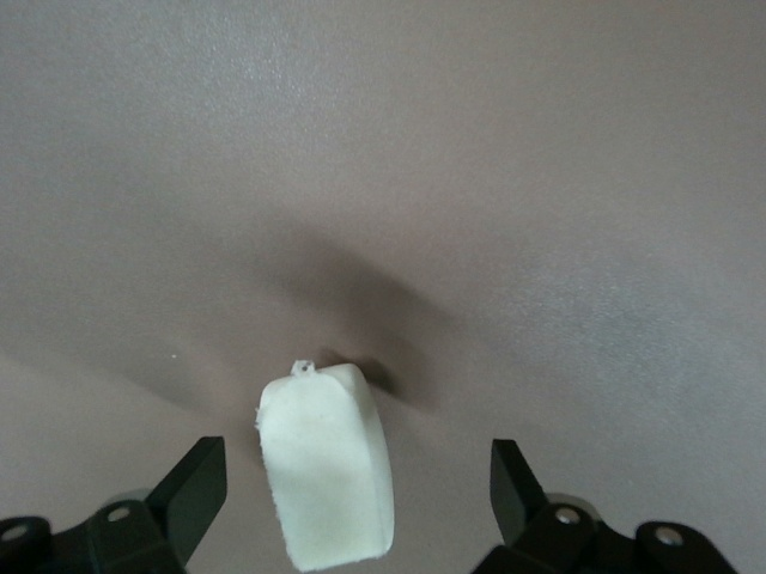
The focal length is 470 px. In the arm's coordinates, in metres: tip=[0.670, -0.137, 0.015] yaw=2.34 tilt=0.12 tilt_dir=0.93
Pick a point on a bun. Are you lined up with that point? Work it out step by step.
Bun: at (329, 464)
Spot straight below the gripper: (357, 467)
Offset right in the image ≈ -0.008 m
Offset up in the image ≈ 0.013 m
Image right, in the arm's axes = (cos(yaw), sin(yaw)) = (cos(2.34), sin(2.34)) = (-0.696, 0.718)
Image up, in the arm's axes = (-sin(yaw), cos(yaw)) = (-0.718, -0.696)
Move = offset right * image right + offset up * image up = -0.008 * (-0.696, 0.718) + 0.013 * (-0.718, -0.696) = (-0.004, -0.015) m
Target = tip + move = (0.670, -0.137) + (-0.004, -0.015) = (0.666, -0.152) m
Distance to move = sqrt((-0.004)^2 + (-0.015)^2) = 0.016 m
Lined up (within 0.02 m)? 0.016 < 0.02, so yes
